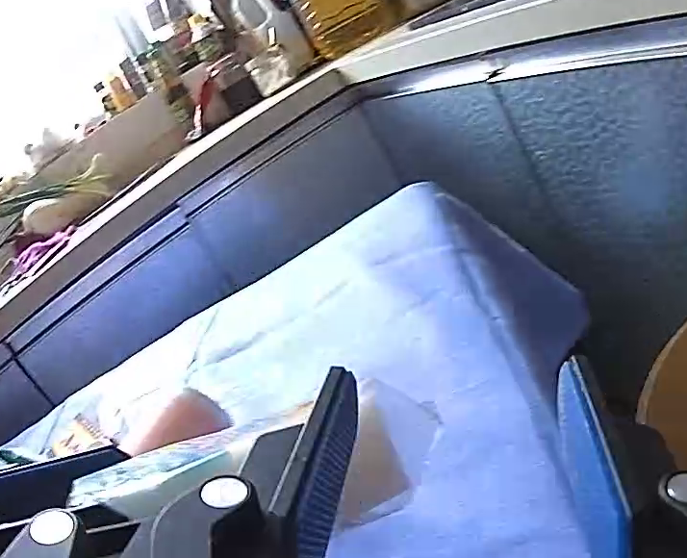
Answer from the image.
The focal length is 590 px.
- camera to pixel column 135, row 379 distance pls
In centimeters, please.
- ~55.0 centimeters
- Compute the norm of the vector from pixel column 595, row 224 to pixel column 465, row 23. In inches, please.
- ~12.0 inches
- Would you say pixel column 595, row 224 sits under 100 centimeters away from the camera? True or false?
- True
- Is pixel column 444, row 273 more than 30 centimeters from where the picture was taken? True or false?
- True
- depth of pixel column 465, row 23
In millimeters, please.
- ~652 millimeters
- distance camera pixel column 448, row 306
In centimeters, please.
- ~35.2 centimeters
